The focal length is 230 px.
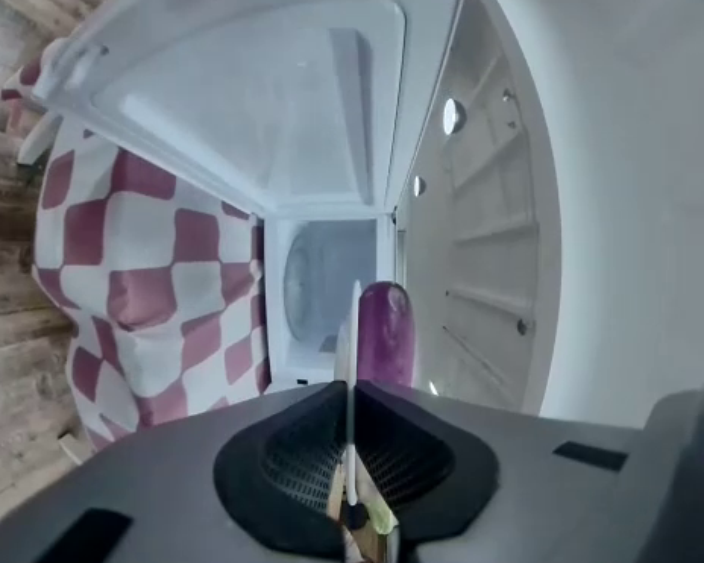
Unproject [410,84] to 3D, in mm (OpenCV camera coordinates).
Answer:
(35, -114, 104)

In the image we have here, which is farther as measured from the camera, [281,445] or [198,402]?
[198,402]

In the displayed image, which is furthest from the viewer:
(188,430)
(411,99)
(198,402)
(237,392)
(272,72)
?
(237,392)

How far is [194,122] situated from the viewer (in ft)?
0.42

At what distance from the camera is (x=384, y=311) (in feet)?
0.50

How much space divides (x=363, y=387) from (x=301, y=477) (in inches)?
1.78

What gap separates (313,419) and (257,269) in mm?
381

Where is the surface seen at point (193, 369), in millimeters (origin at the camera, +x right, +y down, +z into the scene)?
(-197, 112, 244)

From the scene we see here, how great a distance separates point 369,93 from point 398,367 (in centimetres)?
17.8

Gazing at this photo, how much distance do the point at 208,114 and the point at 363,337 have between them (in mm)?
193

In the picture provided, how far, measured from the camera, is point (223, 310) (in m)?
0.31

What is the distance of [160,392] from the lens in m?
0.19

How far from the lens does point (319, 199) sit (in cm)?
32.6

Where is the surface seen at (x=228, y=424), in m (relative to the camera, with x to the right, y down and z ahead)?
(-0.040, 0.048, 0.064)

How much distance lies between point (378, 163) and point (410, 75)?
107mm

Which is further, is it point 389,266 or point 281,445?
point 389,266

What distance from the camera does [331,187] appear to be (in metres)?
0.29

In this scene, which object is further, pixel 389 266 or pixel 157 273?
pixel 389 266

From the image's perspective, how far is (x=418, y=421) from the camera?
0.225 ft

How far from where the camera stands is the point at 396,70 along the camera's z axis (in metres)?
0.10

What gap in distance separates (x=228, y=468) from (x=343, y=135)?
211 millimetres

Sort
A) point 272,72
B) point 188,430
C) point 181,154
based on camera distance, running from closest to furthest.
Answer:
point 188,430 → point 272,72 → point 181,154

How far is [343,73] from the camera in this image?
100mm
